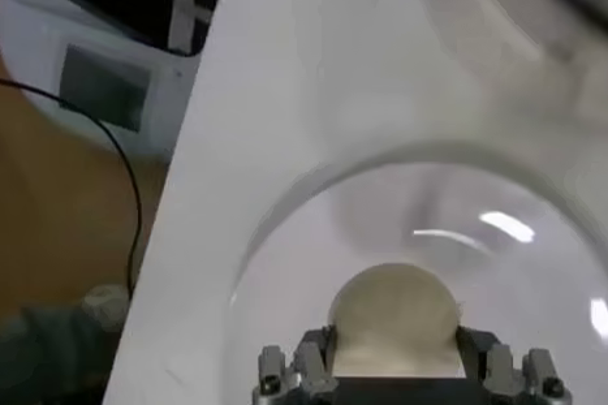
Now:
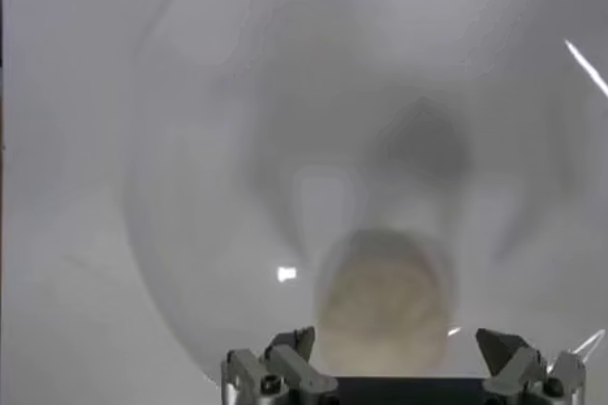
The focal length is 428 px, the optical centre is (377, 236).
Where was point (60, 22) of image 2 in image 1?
[202, 198]
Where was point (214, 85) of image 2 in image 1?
[304, 268]
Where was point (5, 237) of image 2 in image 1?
[122, 344]
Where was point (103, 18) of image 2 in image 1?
[233, 200]
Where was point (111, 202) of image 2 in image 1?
[206, 332]
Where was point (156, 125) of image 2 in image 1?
[257, 292]
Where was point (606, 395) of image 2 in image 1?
out of view
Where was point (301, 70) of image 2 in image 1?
[369, 266]
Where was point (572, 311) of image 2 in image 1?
out of view
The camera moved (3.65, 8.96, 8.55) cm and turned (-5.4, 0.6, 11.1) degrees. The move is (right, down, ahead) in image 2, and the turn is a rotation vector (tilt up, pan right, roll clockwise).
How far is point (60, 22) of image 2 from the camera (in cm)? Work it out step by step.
Match in image 1: (202, 198)
Lens distortion: small
Corrected for the turn = (202, 198) rotated by (5.4, -0.6, -11.1) degrees = (187, 192)
Parallax in y = 192 - 22 = 170 px
Pixels from centre = 192 - 236 = -44 px
Depth = (focal length * move down - pixels from centre * move ahead) / parallax = (428 * 8.96 - (-44) * 8.55) / 170 = (3834.88 - (-376.2)) / 170 = 4211.08 / 170 = 24.8 cm
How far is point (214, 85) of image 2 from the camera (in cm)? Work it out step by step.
Match in image 1: (304, 268)
Lens distortion: small
Corrected for the turn = (304, 268) rotated by (5.4, -0.6, -11.1) degrees = (303, 242)
Parallax in y = 242 - 85 = 157 px
Pixels from centre = 242 - 236 = 6 px
Depth = (focal length * move down - pixels from centre * move ahead) / parallax = (428 * 8.96 - 6 * 8.55) / 157 = (3834.88 - 51.3) / 157 = 3783.58 / 157 = 24.1 cm
